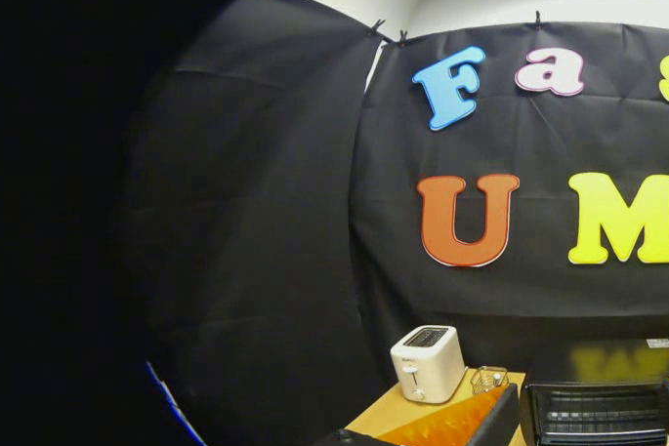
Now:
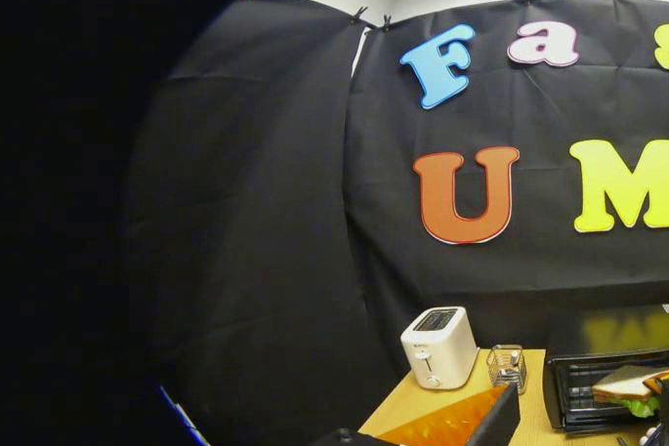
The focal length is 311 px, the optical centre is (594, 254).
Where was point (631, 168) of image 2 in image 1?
[628, 202]
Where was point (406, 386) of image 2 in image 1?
[390, 399]
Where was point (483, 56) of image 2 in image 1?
[492, 80]
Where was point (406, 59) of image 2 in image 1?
[418, 77]
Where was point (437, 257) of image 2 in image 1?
[433, 277]
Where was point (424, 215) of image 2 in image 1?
[424, 235]
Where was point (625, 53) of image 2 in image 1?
[630, 84]
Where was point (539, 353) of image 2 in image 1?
[521, 377]
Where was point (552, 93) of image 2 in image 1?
[555, 122]
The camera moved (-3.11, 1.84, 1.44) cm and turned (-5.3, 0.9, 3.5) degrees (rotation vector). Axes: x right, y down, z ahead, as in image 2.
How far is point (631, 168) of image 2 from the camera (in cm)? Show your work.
Match in image 1: (628, 202)
Lens distortion: too large to triangulate
Depth by eye ≈ 79.9 cm
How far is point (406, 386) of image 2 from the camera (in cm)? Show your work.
Match in image 1: (390, 399)
Lens distortion: too large to triangulate
Depth by eye ≈ 54.8 cm
